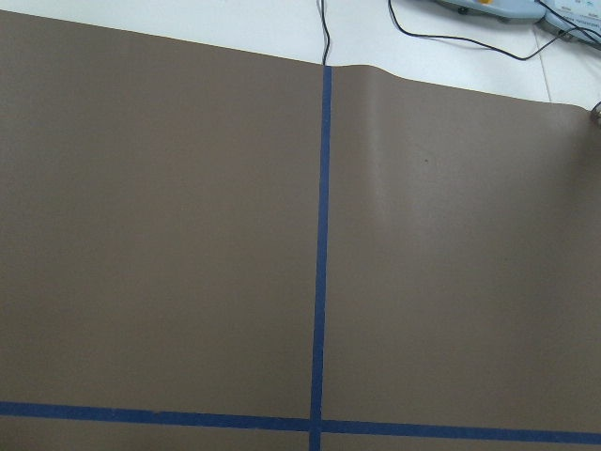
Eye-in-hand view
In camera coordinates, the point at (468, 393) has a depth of 408 millimetres.
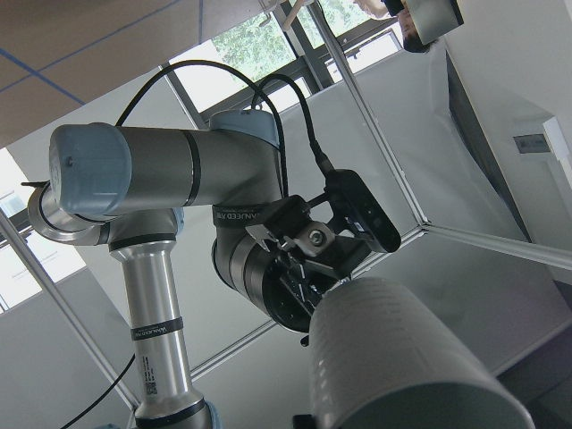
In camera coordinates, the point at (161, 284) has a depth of 620 millimetres.
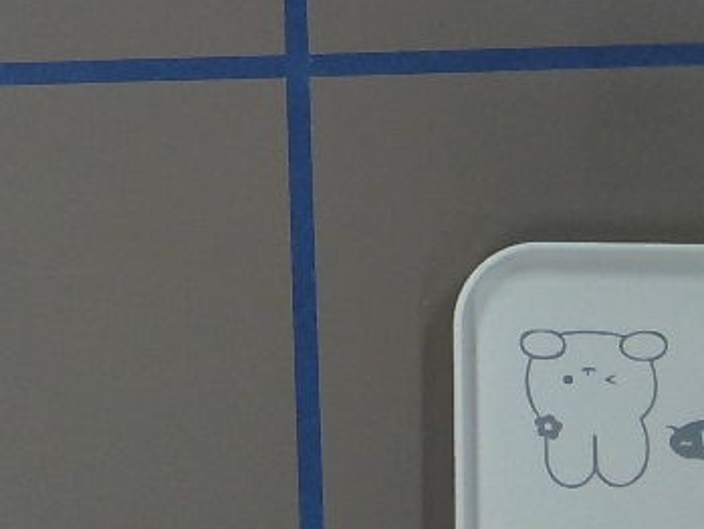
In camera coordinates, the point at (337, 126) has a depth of 396 millimetres.
